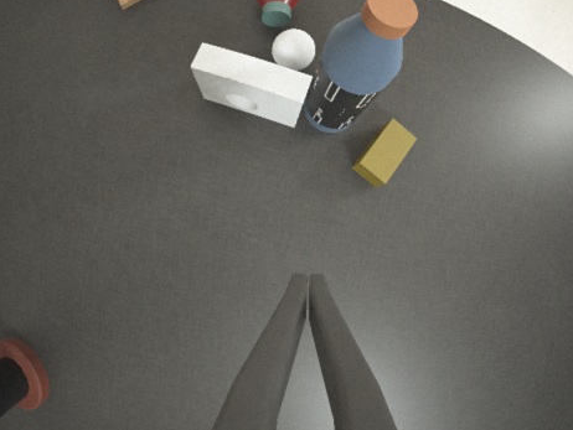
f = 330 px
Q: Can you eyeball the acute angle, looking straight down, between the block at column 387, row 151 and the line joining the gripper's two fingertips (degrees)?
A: 54
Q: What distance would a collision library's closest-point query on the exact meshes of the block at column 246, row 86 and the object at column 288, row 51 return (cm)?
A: 2.5
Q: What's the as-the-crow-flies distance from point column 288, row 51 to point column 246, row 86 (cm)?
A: 6.7
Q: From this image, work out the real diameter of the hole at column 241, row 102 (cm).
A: 3.2
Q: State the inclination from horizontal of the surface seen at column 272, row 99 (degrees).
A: 90
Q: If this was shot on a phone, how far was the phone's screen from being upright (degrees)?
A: 86
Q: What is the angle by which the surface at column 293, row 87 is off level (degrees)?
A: 0
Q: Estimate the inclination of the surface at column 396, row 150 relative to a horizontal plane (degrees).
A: 0
